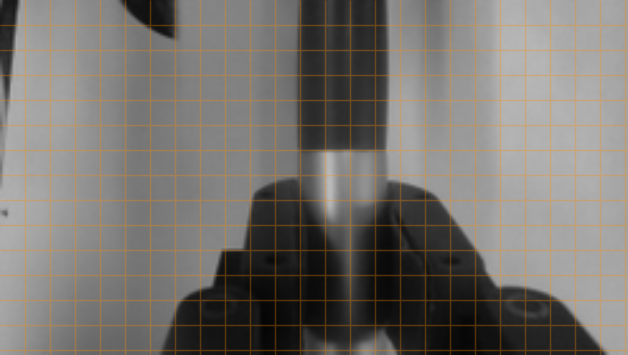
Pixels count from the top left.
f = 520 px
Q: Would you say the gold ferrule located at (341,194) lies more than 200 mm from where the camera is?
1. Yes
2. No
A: 2. No
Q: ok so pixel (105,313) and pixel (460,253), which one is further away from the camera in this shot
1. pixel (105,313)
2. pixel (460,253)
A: 1. pixel (105,313)
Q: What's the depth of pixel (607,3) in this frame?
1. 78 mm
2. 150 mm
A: 2. 150 mm
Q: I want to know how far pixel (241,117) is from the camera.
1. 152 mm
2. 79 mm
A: 1. 152 mm
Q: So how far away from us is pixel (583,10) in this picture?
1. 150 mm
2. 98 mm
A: 1. 150 mm
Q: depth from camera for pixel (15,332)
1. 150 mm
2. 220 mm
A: 1. 150 mm
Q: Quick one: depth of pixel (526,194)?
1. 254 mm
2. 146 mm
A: 2. 146 mm
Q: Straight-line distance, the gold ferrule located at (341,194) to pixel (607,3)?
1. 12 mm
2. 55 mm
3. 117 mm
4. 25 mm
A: 3. 117 mm
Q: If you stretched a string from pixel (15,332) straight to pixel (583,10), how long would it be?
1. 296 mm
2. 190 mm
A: 2. 190 mm
